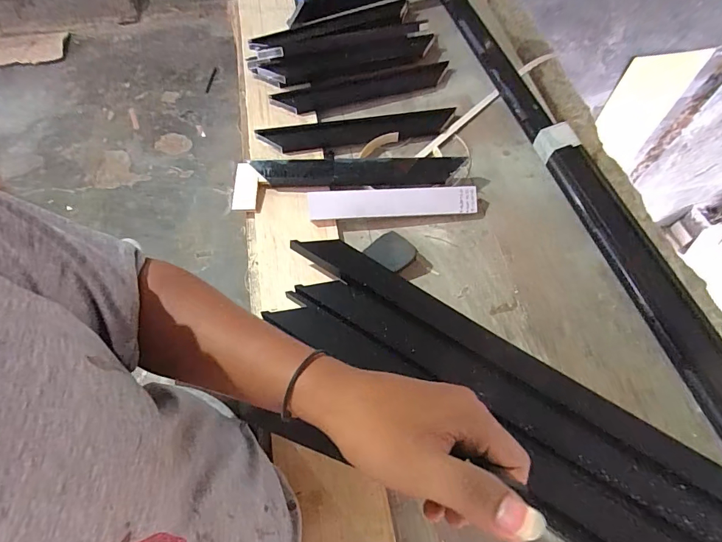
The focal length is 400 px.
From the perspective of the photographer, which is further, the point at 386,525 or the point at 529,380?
the point at 529,380

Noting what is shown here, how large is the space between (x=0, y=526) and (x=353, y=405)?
150 mm

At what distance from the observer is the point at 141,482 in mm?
192

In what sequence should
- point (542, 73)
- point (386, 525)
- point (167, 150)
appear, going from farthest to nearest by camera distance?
1. point (167, 150)
2. point (542, 73)
3. point (386, 525)

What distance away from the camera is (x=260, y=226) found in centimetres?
64.6

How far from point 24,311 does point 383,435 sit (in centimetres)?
18.2

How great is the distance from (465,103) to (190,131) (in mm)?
1535

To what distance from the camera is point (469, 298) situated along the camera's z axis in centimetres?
60.8

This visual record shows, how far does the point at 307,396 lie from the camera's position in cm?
23.9

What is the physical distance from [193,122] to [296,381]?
2.011 metres

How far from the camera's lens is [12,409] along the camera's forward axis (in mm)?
156

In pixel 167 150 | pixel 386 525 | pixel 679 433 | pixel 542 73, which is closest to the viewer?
pixel 386 525

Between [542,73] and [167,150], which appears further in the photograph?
[167,150]

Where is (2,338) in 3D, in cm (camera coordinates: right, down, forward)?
(-15.0, 2.8, 16.8)

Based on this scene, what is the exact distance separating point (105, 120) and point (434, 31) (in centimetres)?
174.6

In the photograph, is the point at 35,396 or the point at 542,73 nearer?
the point at 35,396

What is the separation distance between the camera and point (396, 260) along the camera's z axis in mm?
610

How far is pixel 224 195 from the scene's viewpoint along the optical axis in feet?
5.543

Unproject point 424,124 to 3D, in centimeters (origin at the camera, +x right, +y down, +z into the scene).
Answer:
(12.1, -28.1, 76.8)

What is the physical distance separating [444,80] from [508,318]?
0.540m

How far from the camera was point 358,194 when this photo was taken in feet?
2.131

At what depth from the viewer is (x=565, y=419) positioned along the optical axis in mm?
484

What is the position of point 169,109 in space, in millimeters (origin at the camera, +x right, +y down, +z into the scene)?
(-947, -799, 1977)
